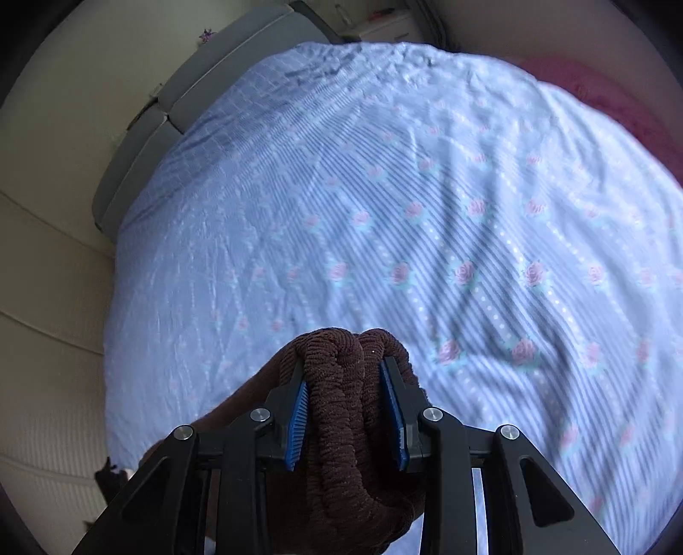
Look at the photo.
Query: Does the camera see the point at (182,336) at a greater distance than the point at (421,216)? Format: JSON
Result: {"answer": true}
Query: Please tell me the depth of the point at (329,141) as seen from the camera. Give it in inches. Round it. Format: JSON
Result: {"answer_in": 15}
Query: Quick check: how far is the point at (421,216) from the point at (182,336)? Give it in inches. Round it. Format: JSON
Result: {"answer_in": 16}
